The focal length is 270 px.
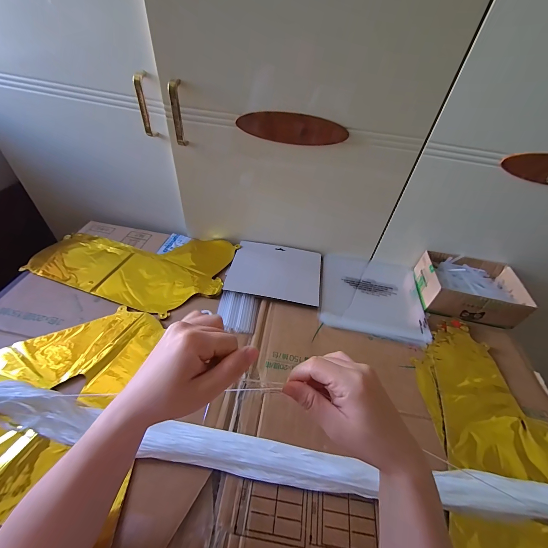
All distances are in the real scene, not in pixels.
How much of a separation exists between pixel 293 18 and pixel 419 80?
0.315 meters

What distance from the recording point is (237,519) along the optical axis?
317mm

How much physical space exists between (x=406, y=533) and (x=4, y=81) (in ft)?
3.727

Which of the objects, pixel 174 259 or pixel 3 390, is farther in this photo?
pixel 174 259

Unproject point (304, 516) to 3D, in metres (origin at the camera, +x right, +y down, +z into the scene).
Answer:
(0.037, 0.293, 0.324)

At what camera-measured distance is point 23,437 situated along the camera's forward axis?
34.7 centimetres

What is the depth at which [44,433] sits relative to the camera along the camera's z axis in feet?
1.127

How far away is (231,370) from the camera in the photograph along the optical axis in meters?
0.207

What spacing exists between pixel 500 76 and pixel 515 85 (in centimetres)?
3.2

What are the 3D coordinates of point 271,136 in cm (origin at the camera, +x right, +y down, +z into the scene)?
(-0.5, -25.0, 48.8)

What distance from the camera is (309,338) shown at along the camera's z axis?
0.493 m

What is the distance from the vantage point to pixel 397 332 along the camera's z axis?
61.2 centimetres

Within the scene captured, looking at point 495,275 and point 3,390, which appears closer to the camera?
point 3,390

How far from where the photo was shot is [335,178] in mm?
693

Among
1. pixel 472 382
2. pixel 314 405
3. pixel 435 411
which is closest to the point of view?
pixel 314 405

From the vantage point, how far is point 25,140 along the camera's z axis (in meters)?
0.763

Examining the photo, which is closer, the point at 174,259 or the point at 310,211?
the point at 174,259

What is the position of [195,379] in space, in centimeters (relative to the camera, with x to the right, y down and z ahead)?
(-5.8, 7.9, 20.0)

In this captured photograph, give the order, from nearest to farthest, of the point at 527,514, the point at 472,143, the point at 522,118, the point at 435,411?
the point at 527,514, the point at 435,411, the point at 522,118, the point at 472,143

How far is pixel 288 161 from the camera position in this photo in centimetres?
67.9

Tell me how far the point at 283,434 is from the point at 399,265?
480 millimetres

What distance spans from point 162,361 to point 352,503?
0.317 meters

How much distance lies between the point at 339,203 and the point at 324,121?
0.279m
